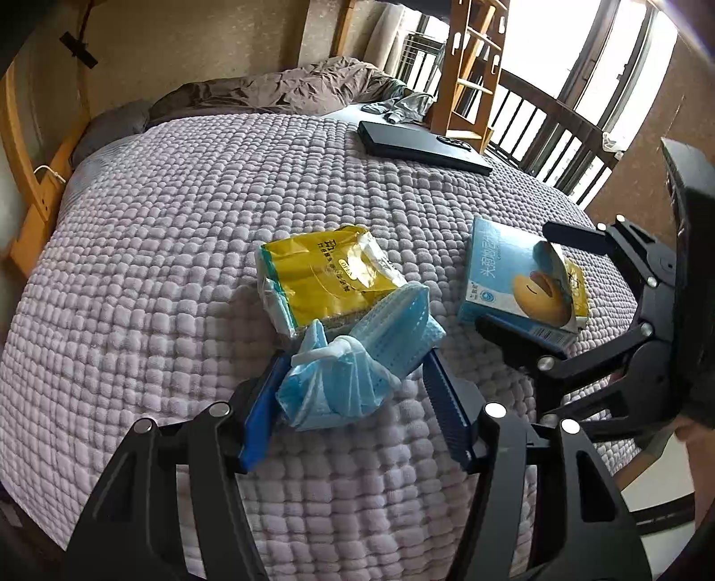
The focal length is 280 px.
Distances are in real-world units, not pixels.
Q1. Between the spot at pixel column 450, row 332 and the spot at pixel column 245, row 411, how far is it?
A1. 120 mm

Q2. Which one's further back, the spot at pixel column 245, row 411 or the spot at pixel column 409, row 488?
A2. the spot at pixel column 409, row 488

Q3. Which is the more distant of the spot at pixel column 450, row 332 and the spot at pixel column 452, row 184?
A3. the spot at pixel column 452, row 184

Q4. Depth check: which is nearer the camera, the spot at pixel column 261, row 98 or the spot at pixel column 295, row 476?
A4. the spot at pixel column 295, row 476

Q5. What is the Euclidean distance between the spot at pixel column 409, row 488 and the spot at pixel column 295, row 476?
A5. 51 mm

